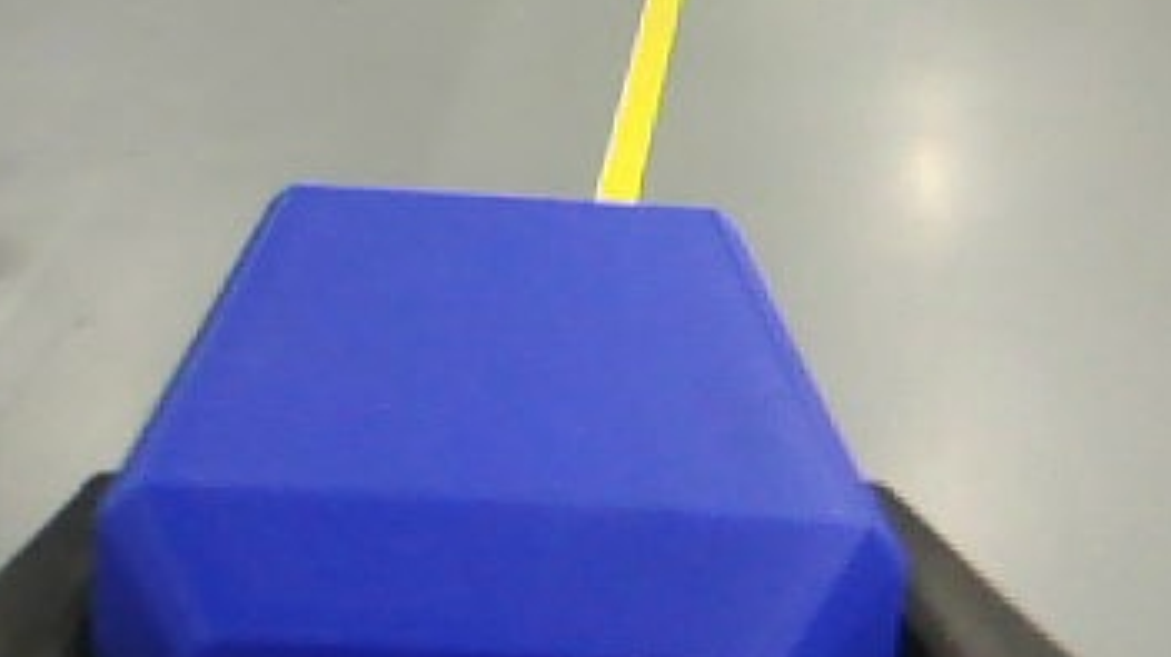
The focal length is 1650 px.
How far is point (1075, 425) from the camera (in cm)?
173.9
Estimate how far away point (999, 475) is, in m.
1.665
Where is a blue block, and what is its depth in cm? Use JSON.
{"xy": [492, 541], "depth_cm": 9.1}
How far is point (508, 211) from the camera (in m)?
0.144
